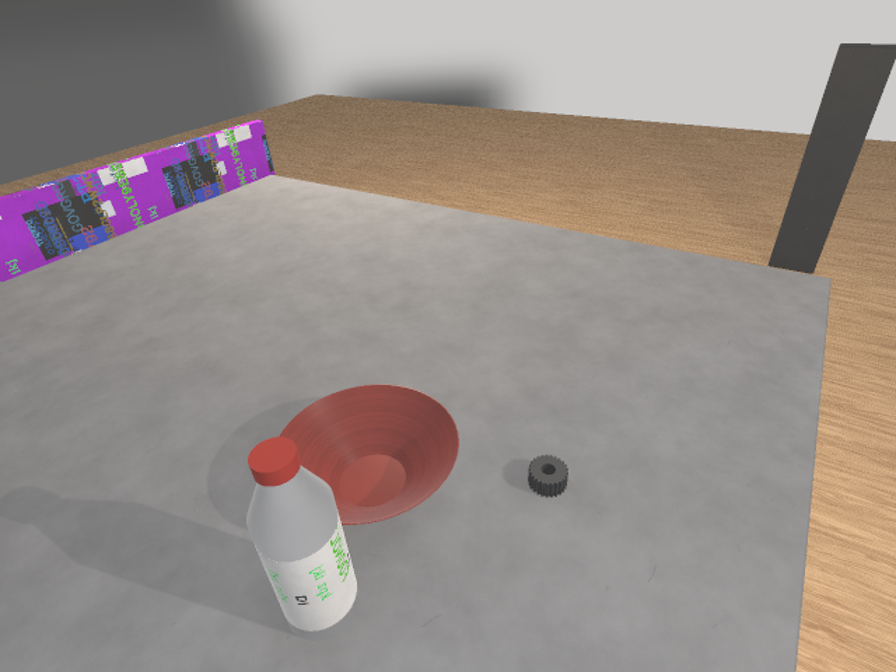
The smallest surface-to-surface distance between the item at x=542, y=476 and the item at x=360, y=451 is 0.074 m.
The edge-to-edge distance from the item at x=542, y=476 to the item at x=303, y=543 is 0.183 m.
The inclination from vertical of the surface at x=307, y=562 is 0°.
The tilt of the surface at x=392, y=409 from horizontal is 43°.
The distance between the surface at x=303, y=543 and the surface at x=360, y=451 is 0.217 m.
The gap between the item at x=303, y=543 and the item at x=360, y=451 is 0.009 m.
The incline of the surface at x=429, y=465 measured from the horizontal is 42°.
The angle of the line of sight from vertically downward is 55°.
